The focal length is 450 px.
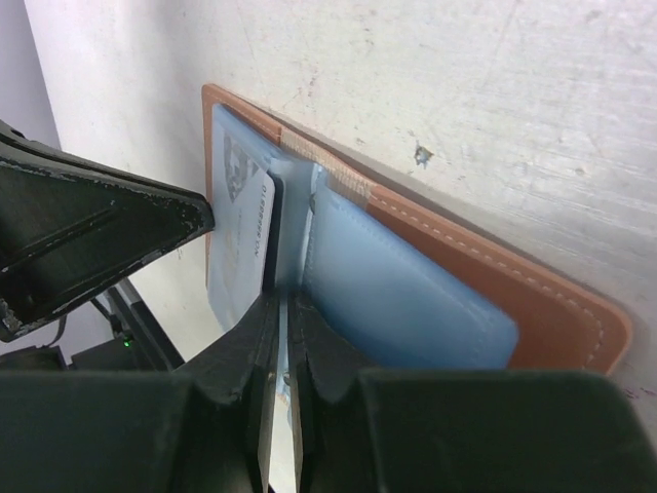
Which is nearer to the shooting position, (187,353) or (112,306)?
(187,353)

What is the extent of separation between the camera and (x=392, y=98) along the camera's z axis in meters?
0.105

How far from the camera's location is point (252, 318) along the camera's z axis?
11.1cm

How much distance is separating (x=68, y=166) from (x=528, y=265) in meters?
0.151

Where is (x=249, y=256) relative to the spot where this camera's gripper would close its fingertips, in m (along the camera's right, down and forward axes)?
(-0.011, -0.015, 0.001)

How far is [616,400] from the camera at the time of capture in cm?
3.4

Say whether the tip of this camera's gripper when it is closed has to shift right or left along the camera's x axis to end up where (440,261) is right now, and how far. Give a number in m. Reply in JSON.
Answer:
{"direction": "right", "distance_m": 0.041}

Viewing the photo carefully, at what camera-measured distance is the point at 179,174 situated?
0.228 m

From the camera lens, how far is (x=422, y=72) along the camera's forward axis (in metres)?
0.097

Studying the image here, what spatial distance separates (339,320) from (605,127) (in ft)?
0.261

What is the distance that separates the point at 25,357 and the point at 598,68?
437 mm

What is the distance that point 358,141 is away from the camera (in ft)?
0.388

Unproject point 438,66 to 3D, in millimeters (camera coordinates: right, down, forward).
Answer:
(23, -37, 94)

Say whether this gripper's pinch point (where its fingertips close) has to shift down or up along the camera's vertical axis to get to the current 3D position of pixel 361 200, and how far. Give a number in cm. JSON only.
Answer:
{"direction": "up", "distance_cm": 3.0}

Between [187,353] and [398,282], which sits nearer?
[398,282]

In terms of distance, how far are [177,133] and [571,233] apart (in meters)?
0.185

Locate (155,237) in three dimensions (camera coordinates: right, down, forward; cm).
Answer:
(-6.8, -0.3, 17.0)

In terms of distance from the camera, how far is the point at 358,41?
10.8 cm

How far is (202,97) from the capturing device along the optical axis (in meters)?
0.178

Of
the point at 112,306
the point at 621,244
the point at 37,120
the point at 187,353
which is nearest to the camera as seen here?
the point at 621,244

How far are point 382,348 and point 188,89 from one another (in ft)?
0.468

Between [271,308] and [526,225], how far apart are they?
6.9 centimetres

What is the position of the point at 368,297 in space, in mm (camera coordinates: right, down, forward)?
(10, 13, 117)

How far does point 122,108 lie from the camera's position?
0.273 metres

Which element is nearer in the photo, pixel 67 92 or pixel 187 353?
pixel 187 353

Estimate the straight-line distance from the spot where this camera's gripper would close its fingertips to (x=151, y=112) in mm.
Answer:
149

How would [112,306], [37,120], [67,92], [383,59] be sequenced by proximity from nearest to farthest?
1. [383,59]
2. [67,92]
3. [112,306]
4. [37,120]
